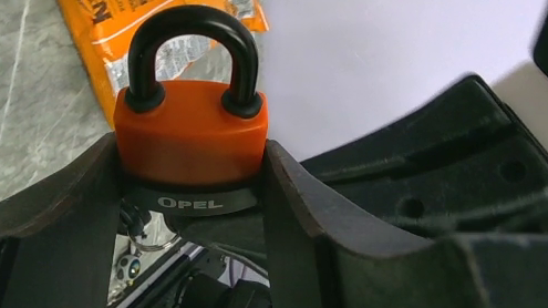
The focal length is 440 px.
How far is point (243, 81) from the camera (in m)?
0.109
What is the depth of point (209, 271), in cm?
63.8
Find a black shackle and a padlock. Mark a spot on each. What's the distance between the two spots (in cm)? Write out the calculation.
Black shackle: at (196, 20), depth ≈ 9.9 cm
Padlock: at (190, 136), depth ≈ 11.2 cm
Offset across the image ≈ 2.8 cm
Depth offset = 11.2 - 9.9 = 1.3 cm
Total distance = √(offset across the image² + depth offset²) = √(2.8² + 1.3²) = 3.1 cm
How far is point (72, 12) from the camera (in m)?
0.361
